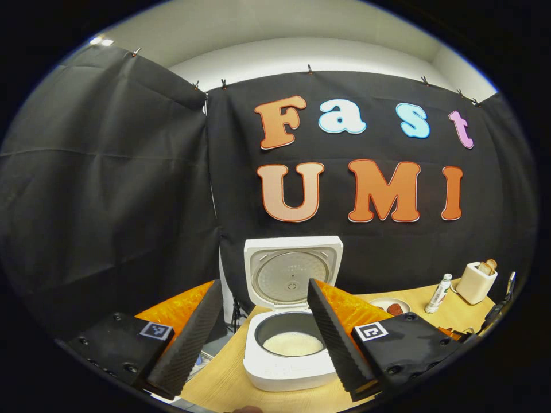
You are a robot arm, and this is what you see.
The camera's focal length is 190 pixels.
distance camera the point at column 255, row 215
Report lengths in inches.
The point at column 255, row 215 sits about 36.9 in away.
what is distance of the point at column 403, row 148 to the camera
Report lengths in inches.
About 25.0 in from the camera.
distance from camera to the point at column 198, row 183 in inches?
Approximately 33.7 in.
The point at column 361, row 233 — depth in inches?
The depth is 29.3 in.
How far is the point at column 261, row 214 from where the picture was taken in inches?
Estimated at 36.4 in.
